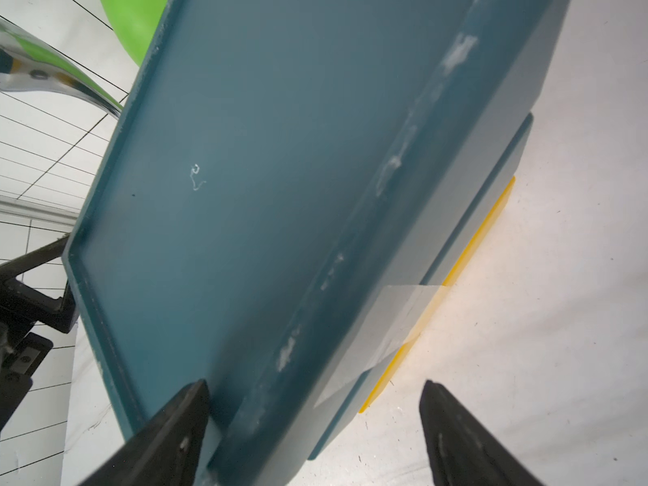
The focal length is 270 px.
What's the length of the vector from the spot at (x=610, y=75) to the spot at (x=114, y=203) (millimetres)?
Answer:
395 millimetres
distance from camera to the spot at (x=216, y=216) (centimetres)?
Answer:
11.6 centimetres
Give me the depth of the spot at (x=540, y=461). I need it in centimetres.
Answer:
21.7 centimetres
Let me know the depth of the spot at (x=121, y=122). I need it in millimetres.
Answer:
173 millimetres
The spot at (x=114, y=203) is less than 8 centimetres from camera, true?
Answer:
no
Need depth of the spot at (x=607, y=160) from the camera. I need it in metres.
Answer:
0.228 metres
